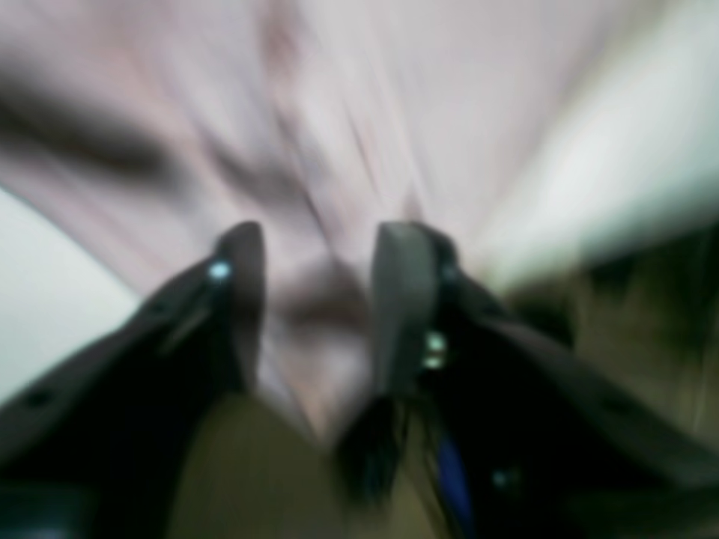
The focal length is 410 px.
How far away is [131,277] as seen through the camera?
152 mm

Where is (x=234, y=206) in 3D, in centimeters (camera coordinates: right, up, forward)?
(-5.2, 2.6, 16.5)

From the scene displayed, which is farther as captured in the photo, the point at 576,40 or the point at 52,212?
the point at 576,40

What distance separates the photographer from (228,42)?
158 mm

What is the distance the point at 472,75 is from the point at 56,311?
0.199m

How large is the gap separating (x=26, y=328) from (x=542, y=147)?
0.228 meters

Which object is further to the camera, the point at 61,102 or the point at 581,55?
the point at 581,55

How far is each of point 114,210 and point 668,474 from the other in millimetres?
172

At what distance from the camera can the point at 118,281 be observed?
0.151m

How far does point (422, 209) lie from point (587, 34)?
11.8 cm

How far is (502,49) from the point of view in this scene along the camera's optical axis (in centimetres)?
19.0

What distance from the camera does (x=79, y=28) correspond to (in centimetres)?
14.3

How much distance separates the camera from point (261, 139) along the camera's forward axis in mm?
166

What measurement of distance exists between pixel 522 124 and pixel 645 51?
7.8 cm

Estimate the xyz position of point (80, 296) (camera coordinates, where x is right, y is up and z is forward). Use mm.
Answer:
(-107, -10, 147)

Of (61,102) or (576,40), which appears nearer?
(61,102)

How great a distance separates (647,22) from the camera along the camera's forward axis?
211 millimetres

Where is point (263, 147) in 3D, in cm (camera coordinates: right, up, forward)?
(-4.0, 5.1, 16.6)

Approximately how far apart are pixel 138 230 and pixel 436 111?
5.35 inches

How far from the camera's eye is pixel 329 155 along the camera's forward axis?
0.573 ft

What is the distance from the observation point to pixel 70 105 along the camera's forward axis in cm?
14.5
